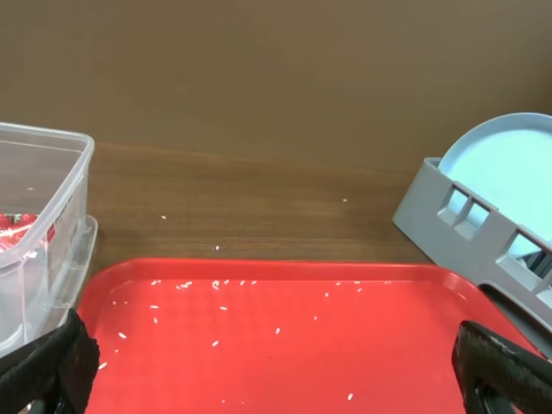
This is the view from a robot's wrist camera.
**Depth of the rack at (459,219) from the viewer (centimeters)? Answer in JSON.**
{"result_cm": 44.7}

**Depth of the tub at (12,230) from the viewer (centimeters)? Answer in JSON.**
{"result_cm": 34.4}

**Depth of the spot at pixel (144,83) from the viewer (centimeters)? Answer in JSON.**
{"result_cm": 53.7}

**Depth of the spot at pixel (132,155) from the viewer (centimeters)? Answer in JSON.**
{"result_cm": 54.5}

**Depth of the spot at pixel (4,175) from the viewer (centimeters)? Answer in JSON.**
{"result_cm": 34.0}

